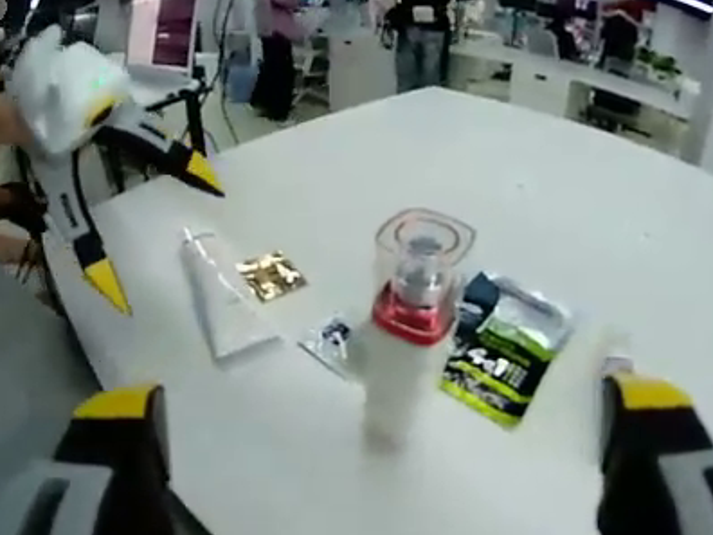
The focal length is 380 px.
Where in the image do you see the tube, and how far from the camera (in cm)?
(216, 292), 34.1 cm

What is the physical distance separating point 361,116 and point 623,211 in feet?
1.959

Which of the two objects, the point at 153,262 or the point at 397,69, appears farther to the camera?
the point at 397,69

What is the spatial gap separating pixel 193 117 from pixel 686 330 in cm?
94.8

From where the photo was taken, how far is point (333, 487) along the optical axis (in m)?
0.220

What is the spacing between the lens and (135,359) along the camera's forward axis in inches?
11.40

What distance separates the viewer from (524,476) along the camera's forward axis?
21.6 centimetres

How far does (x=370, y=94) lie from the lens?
2770mm

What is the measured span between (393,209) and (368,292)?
16.2 centimetres

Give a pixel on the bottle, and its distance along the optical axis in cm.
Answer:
(397, 359), 18.4 cm

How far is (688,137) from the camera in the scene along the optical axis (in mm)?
1815

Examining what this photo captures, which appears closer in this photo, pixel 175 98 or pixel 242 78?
pixel 175 98

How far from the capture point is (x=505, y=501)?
203 mm

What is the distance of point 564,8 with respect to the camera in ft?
10.646

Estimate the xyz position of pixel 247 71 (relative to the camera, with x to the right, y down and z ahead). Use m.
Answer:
(-1.053, -1.790, 3.081)

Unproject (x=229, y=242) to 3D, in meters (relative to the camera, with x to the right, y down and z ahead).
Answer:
(-0.150, -0.027, 0.430)

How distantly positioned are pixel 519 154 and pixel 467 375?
540 mm

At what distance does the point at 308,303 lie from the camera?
0.356 m

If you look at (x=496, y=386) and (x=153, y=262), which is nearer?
(x=496, y=386)
